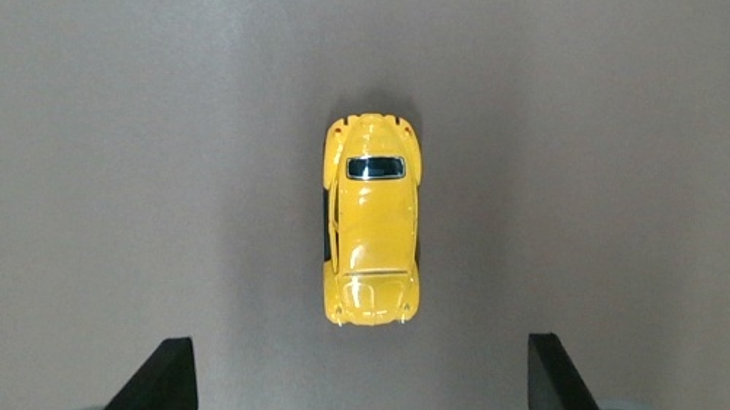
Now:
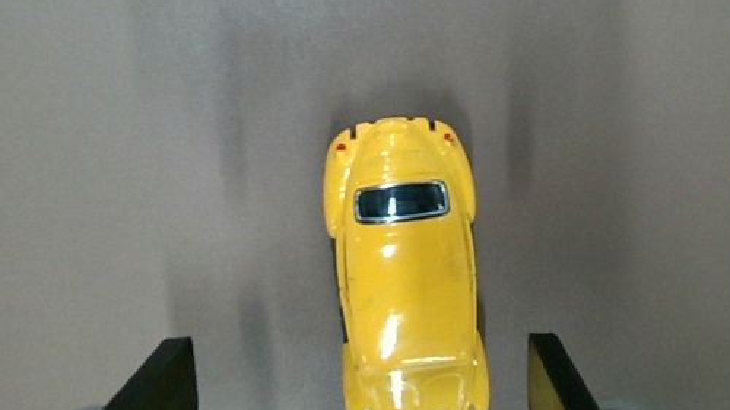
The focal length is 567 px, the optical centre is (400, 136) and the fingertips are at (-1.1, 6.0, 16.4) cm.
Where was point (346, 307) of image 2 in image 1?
[333, 233]
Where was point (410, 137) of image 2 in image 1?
[383, 128]
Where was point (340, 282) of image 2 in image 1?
[331, 216]
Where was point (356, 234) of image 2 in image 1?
[345, 186]
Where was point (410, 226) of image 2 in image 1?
[379, 183]
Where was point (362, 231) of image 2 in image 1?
[349, 184]
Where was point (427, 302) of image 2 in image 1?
[385, 233]
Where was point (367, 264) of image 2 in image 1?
[350, 206]
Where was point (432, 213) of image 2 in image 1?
[393, 176]
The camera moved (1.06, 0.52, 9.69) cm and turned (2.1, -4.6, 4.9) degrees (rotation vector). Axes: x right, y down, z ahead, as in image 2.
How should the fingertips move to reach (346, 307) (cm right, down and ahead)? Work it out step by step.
In image 1: (333, 233)
Lens distortion: small
With the camera's turn undone = (333, 233) rotated by (-2.1, 4.6, -4.9) degrees = (388, 257)
Disparity in y = 257 - 307 = -50 px
Pixels from centre = 257 - 136 = 121 px
Depth = (focal length * move down - pixels from centre * move ahead) / disparity = (567 * 0.52 - 121 * 9.69) / (-50) = (294.84 - 1172.49) / (-50) = -877.65 / (-50) = 17.6 cm
Right of the camera = (x - centre x) * depth / focal length = (346 - 400) * 17.6 / 567 = -1.7 cm
Down from the camera = (y - centre y) * depth / focal length = (307 - 136) * 17.6 / 567 = 5.3 cm
Offset = (right, down, depth) - fingertips = (-1.7, 5.3, 17.6) - (-1.1, 6.0, 16.4) = (-0.6, -0.7, 1.2) cm
Between the fingers? maybe
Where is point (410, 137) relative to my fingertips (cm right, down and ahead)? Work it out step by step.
In image 1: (383, 128)
Lens distortion: small, but the point shifts too little to triangulate reliably
Depth ≈ 17.2 cm
Right of the camera = (x - centre x) * depth / focal length = (410 - 400) * 17.2 / 567 = 0.3 cm
Down from the camera = (y - centre y) * depth / focal length = (137 - 136) * 17.2 / 567 = 0.0 cm
Offset = (right, down, depth) - fingertips = (0.3, 0.0, 17.2) - (-1.1, 6.0, 16.4) = (1.4, -6.0, 0.8) cm
Between the fingers? no
